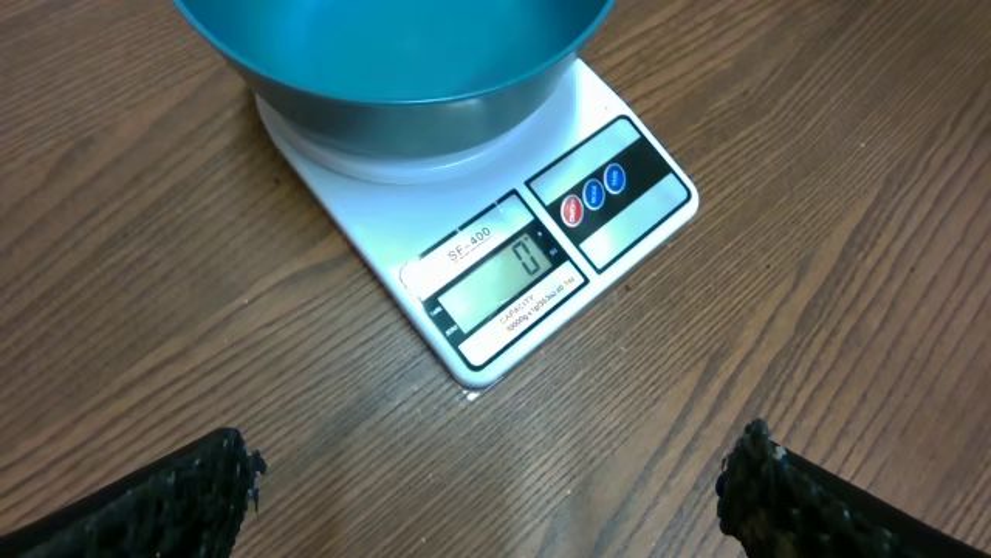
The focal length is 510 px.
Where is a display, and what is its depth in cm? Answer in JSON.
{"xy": [517, 264], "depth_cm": 22.7}
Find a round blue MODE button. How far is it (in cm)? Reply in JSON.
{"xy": [593, 192], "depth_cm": 24.2}
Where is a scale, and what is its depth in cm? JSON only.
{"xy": [497, 231], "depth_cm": 22.9}
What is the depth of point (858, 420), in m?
0.236
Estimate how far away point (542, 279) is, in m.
0.228
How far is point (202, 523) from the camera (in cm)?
8.2
